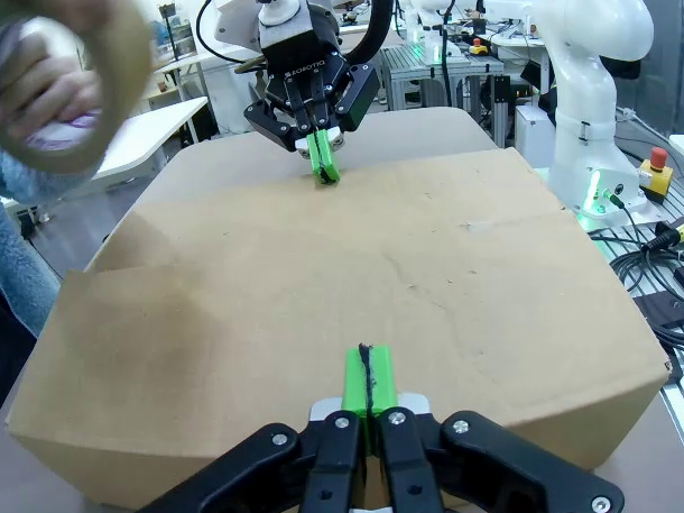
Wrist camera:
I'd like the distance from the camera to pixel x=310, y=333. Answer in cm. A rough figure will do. It's 19 cm away.
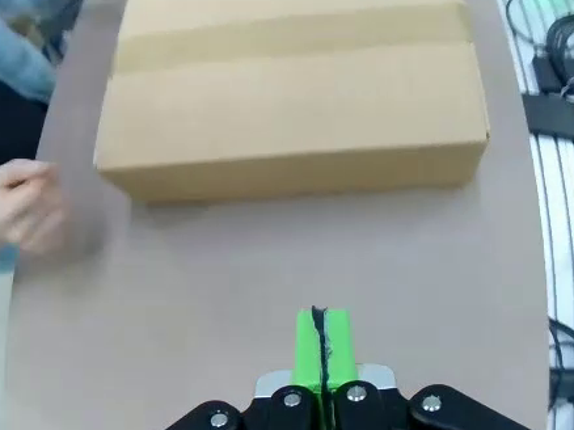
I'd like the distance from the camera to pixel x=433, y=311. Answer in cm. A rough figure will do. It's 42 cm away.
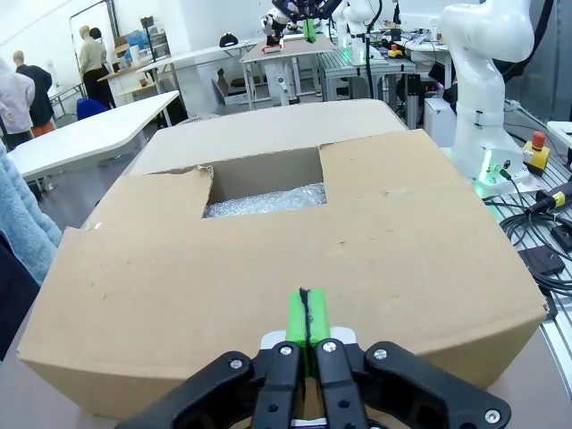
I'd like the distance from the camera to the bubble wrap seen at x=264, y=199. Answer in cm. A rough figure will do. It's 36 cm away.
